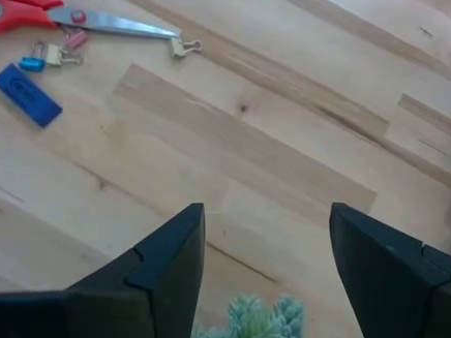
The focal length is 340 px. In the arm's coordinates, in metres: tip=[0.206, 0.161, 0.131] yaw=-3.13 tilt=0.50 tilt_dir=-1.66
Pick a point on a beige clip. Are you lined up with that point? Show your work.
Beige clip: at (181, 48)
Going straight down, the gripper lands at: (248, 213)
Offset right in the image: about -0.052 m
Offset up in the image: about 0.126 m
Image right, in the arm's axes = (cos(yaw), sin(yaw)) = (cos(-3.13), sin(-3.13)) = (-1.000, -0.012)
Image up, in the arm's axes = (-sin(yaw), cos(yaw)) = (0.012, -1.000)
Move = offset right * image right + offset up * image up = -0.052 * (-1.000, -0.012) + 0.126 * (0.012, -1.000) = (0.054, -0.125) m
Target = tip + move = (0.206, 0.161) + (0.054, -0.125) = (0.260, 0.036) m
Length of the move = sqrt(0.054^2 + (-0.125)^2) = 0.136 m
Lined up (within 0.02 m)? 0.136 >= 0.02, so no
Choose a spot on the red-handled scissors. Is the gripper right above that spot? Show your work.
Red-handled scissors: at (23, 5)
Going straight down, the gripper lands at: (248, 213)
Offset right in the image: about -0.169 m
Offset up in the image: about 0.153 m
Image right, in the arm's axes = (cos(yaw), sin(yaw)) = (cos(-3.13), sin(-3.13)) = (-1.000, -0.012)
Image up, in the arm's axes = (-sin(yaw), cos(yaw)) = (0.012, -1.000)
Move = offset right * image right + offset up * image up = -0.169 * (-1.000, -0.012) + 0.153 * (0.012, -1.000) = (0.171, -0.151) m
Target = tip + move = (0.206, 0.161) + (0.171, -0.151) = (0.377, 0.010) m
Length of the move = sqrt(0.171^2 + (-0.151)^2) = 0.228 m
Lined up (within 0.02 m)? 0.228 >= 0.02, so no
